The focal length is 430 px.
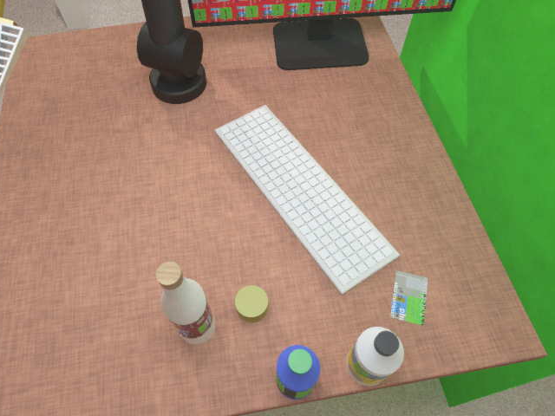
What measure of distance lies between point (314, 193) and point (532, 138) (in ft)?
1.491

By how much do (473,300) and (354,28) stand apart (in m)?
0.710

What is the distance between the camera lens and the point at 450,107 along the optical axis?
3.815 feet

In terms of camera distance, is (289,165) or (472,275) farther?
(289,165)

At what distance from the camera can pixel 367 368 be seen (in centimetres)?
58.8

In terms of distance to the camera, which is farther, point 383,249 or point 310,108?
point 310,108

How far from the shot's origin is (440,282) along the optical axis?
75.6 cm

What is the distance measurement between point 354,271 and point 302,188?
0.624 feet

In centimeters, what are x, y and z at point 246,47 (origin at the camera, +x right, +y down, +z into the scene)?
(-7.6, -39.7, 106.5)

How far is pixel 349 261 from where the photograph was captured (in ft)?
2.489

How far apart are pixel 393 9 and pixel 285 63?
27.1 cm

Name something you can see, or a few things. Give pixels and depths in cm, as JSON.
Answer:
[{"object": "cylinder", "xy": [251, 303], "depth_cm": 70.1}, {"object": "bottle", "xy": [297, 372], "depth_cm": 54.9}]

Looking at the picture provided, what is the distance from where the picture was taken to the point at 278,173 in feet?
2.788

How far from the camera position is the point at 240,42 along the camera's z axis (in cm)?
107.3

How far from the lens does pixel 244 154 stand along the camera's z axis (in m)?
0.873

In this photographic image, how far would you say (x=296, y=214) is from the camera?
0.803 meters

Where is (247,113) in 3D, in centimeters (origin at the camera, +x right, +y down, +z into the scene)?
(-6.5, -20.4, 93.4)

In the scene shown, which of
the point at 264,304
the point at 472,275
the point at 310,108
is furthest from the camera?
the point at 310,108
